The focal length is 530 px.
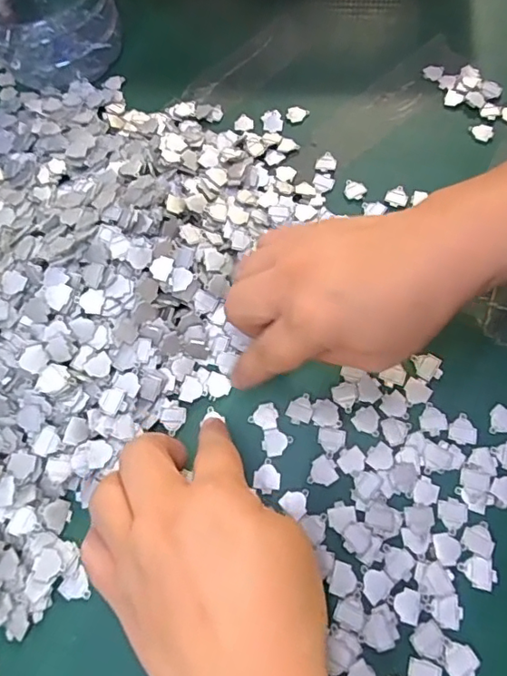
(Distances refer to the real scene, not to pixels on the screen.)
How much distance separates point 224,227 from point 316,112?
5.00 inches

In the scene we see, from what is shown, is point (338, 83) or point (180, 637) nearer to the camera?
point (180, 637)

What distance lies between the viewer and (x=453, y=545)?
10.64 inches

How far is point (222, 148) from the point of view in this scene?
355mm

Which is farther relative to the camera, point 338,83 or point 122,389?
point 338,83

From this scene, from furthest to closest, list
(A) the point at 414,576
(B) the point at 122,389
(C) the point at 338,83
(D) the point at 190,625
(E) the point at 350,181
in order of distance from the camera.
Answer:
(C) the point at 338,83, (E) the point at 350,181, (B) the point at 122,389, (A) the point at 414,576, (D) the point at 190,625

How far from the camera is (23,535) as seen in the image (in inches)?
11.28

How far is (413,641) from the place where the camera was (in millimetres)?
260

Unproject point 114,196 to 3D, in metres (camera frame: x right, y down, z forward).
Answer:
(-0.083, -0.085, 0.308)

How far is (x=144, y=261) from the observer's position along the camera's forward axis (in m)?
0.297

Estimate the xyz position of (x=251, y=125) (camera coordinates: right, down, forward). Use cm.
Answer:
(-0.1, -15.8, 37.3)

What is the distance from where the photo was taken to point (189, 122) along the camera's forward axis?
14.57 inches

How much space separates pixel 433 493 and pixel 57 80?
0.390 metres

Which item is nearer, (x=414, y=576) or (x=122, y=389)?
(x=414, y=576)

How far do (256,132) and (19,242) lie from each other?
0.587ft

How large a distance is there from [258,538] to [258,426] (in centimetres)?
8.9

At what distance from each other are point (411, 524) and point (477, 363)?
3.68 inches

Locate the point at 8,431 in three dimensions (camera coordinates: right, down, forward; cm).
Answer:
(-12.7, 4.6, 29.0)

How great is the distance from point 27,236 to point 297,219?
0.164 metres

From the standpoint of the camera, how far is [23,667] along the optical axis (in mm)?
278

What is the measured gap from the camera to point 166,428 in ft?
0.991

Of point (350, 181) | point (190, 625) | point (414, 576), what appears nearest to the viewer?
point (190, 625)

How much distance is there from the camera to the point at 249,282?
0.259 m
